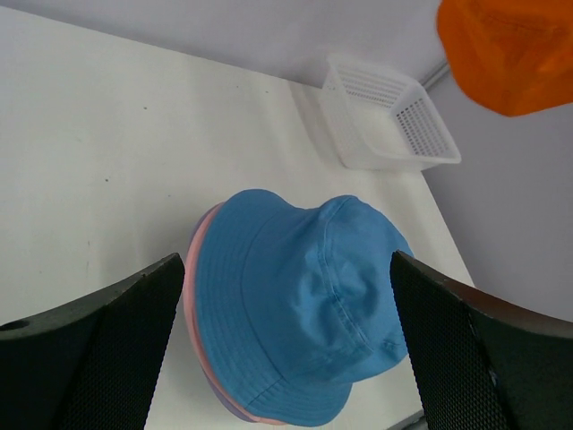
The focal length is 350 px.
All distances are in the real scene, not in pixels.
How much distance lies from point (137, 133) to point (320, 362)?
426mm

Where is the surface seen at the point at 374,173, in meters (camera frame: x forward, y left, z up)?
(0.805, -0.196, 0.102)

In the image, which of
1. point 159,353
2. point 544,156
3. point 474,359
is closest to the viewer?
point 474,359

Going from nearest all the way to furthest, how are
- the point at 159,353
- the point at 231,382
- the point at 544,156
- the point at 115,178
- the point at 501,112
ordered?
the point at 159,353
the point at 231,382
the point at 501,112
the point at 115,178
the point at 544,156

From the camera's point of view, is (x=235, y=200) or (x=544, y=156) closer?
(x=235, y=200)

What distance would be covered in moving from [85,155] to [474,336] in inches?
20.01

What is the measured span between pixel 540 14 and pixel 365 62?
501mm

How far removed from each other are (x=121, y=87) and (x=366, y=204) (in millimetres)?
443

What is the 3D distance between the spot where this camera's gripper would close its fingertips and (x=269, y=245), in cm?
15.7

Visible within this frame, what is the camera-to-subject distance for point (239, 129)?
2.092 ft

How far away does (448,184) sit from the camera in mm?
948

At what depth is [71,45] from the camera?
0.530 metres

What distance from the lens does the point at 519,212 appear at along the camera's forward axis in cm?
81.1

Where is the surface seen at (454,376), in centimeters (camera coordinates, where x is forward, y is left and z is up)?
(9.2, -4.4, -4.2)

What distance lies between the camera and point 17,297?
1.169 ft

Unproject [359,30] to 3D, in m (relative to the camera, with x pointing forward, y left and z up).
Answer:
(0.736, -0.148, 0.396)

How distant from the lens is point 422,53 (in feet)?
2.814

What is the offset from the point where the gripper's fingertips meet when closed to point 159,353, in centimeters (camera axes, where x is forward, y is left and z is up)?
(-2.7, 4.4, -3.0)

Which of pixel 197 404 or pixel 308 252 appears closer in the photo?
pixel 308 252

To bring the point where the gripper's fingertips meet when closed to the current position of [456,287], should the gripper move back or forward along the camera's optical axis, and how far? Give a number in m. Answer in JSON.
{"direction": "back", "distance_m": 0.047}

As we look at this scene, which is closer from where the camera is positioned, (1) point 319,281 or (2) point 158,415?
(1) point 319,281

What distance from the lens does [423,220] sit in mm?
827

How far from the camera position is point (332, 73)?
720 mm

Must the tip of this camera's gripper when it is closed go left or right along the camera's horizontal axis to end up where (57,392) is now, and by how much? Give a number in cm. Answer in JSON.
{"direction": "left", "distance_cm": 4.4}

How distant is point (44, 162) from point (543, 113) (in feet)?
3.107

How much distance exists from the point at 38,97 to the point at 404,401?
2.298 ft

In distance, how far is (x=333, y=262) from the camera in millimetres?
276
